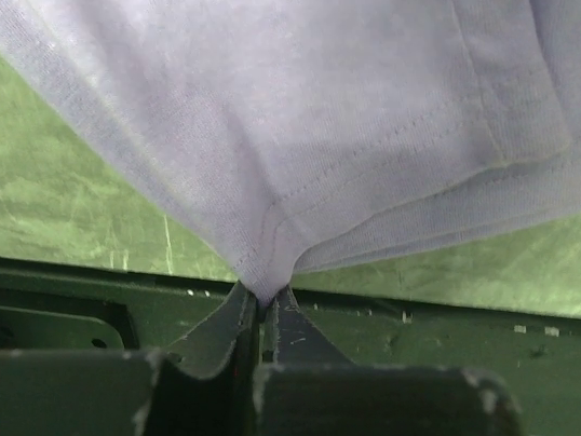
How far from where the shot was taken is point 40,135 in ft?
0.418

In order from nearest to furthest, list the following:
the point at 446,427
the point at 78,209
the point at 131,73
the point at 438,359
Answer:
the point at 446,427 → the point at 131,73 → the point at 78,209 → the point at 438,359

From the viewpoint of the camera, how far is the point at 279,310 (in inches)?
4.12

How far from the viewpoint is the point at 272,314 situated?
104 mm

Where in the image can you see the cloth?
[297,99]

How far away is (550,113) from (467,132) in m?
0.019

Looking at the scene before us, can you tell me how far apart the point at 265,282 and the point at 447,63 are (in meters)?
0.077

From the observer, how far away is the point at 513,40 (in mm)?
98

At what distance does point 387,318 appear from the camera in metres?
0.154

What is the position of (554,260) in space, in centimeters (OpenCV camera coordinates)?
(8.4, 1.4, 13.4)

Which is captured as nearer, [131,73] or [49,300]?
[131,73]

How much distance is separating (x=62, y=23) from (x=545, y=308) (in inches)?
6.66

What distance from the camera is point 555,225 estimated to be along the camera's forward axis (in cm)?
12.6

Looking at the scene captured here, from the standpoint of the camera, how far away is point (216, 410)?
0.048m

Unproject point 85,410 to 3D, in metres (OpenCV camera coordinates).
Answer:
(-0.015, 0.014, 0.031)

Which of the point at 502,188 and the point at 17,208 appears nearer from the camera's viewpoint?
the point at 502,188

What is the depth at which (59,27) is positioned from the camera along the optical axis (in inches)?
4.06

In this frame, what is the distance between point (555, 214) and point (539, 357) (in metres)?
0.068
